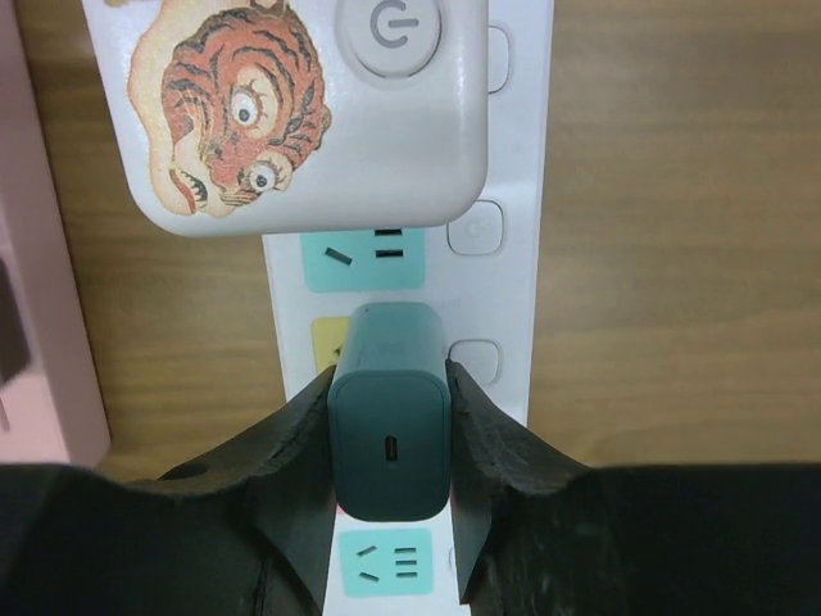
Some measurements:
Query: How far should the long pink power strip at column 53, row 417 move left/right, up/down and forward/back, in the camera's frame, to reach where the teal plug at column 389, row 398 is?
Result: Right: 11.4 cm, up: 1.7 cm, back: 5.8 cm
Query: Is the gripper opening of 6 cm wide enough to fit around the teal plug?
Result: Yep
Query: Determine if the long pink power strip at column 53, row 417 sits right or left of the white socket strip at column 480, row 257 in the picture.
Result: Left
